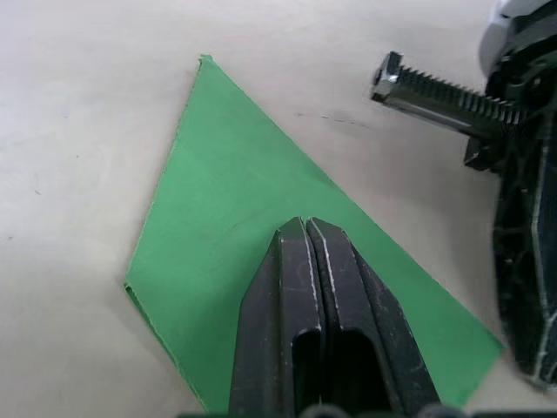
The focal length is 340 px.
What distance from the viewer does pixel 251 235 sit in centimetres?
10.3

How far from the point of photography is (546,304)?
82mm

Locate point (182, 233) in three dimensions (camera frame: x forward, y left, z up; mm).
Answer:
(99, 28, -8)

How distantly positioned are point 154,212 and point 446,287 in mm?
90

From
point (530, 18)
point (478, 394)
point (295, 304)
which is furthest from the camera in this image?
point (530, 18)

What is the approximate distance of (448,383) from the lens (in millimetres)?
87

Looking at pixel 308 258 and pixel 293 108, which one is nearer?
pixel 308 258

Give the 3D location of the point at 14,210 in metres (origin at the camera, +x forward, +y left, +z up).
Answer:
(0.097, 0.075, -0.001)

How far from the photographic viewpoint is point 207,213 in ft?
0.34

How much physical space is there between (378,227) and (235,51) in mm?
101

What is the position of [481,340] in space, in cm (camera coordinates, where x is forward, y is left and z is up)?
(9.4, -5.6, -3.7)

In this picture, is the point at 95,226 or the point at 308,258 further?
the point at 95,226

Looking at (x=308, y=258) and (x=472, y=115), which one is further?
(x=472, y=115)

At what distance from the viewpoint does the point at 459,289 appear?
0.330ft

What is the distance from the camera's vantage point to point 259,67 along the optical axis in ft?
0.49

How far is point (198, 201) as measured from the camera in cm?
10.6

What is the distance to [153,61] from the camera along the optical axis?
5.47 inches

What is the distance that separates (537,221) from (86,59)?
0.16 meters

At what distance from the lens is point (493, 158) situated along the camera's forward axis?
119mm

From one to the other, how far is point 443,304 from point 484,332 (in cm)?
1.3

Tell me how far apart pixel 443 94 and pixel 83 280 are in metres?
0.12

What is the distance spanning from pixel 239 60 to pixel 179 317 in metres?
0.11

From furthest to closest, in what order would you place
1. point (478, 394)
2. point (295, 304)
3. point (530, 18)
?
1. point (530, 18)
2. point (478, 394)
3. point (295, 304)
